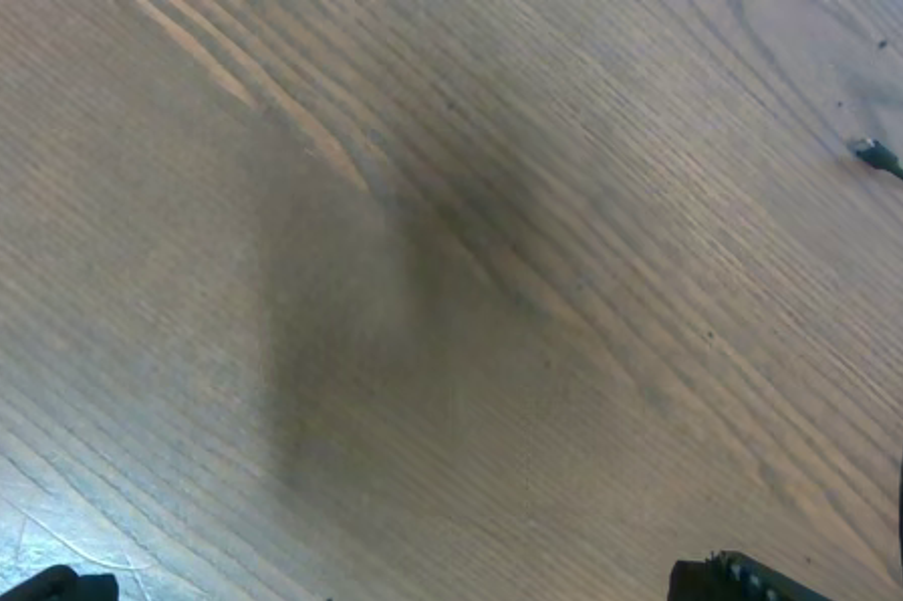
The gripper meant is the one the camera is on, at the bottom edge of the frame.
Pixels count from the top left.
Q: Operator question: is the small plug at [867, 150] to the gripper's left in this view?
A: no
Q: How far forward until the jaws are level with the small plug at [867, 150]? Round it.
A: roughly 0.32 meters
